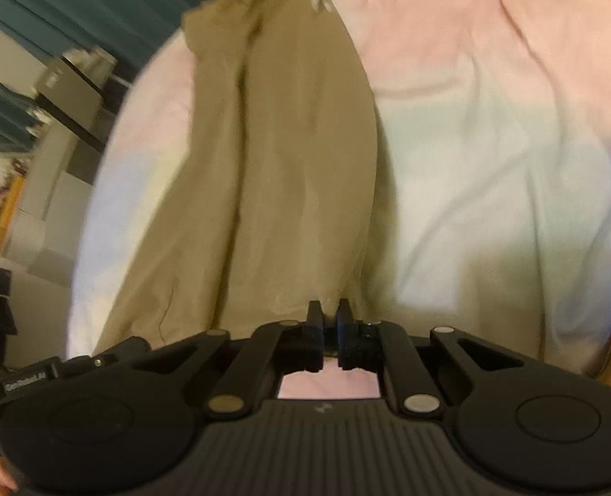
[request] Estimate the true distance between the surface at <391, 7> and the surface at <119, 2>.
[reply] approximately 169.7cm
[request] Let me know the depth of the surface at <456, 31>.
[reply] approximately 23.4cm
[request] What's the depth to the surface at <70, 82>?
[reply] approximately 105.1cm
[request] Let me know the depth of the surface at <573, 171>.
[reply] approximately 15.3cm
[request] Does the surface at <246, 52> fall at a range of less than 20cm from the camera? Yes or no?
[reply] no
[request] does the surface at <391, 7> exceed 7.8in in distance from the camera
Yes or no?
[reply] yes
